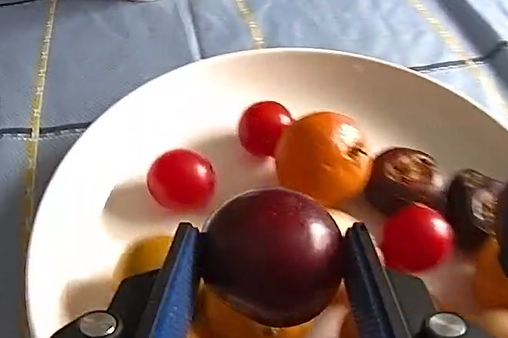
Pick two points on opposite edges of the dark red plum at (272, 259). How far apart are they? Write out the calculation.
Physical size: about 3.7 cm
Edges: (272, 188), (272, 328)
Size in pixels = 328 - 188 = 140 px
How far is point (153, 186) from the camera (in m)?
0.206
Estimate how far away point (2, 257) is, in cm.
19.6
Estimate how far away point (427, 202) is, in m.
0.216
